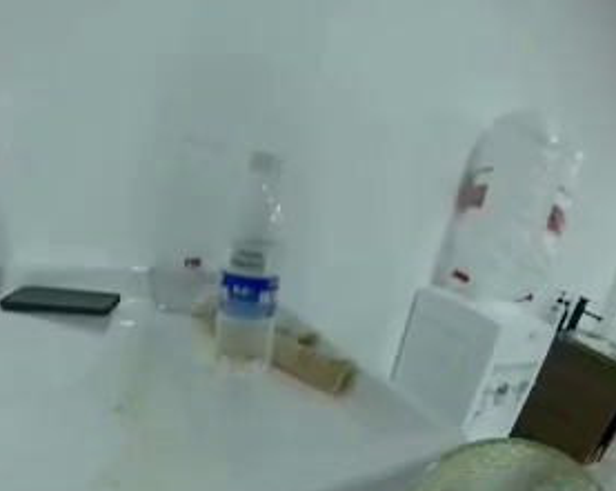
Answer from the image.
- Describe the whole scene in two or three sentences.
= A clear plastic bottle with a blue label stands on a white surface against a pale wall, with a brown cardboard-like object beside it and a flat black object to the left. On the right, a large clear container with red markings sits on top of a white unit that looks like a water dispenser. Behind that is a dark brown cabinet with a black tap-like fixture on top.
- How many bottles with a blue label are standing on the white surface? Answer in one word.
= One
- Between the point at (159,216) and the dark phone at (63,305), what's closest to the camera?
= dark phone at (63,305)
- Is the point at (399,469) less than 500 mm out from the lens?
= Yes
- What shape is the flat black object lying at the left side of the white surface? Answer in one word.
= Rectangular
